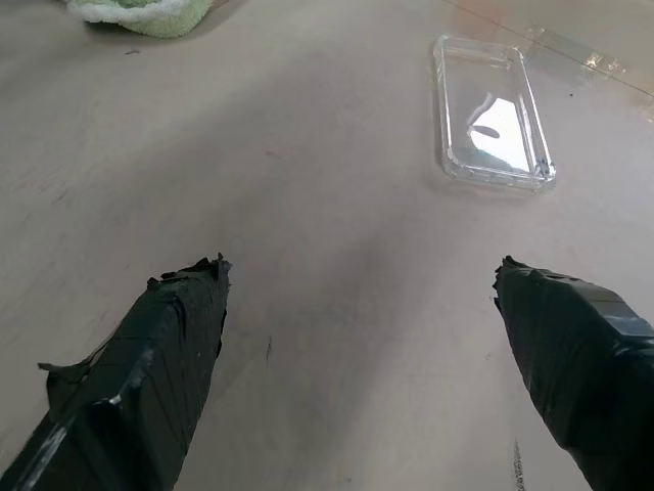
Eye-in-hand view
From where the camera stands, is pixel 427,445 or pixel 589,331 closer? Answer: pixel 589,331
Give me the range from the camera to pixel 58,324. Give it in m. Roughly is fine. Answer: 0.15 metres
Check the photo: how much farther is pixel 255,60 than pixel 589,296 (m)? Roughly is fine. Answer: 0.18 metres
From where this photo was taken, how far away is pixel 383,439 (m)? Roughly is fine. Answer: 0.14 metres
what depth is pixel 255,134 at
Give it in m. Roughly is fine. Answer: 0.21 metres
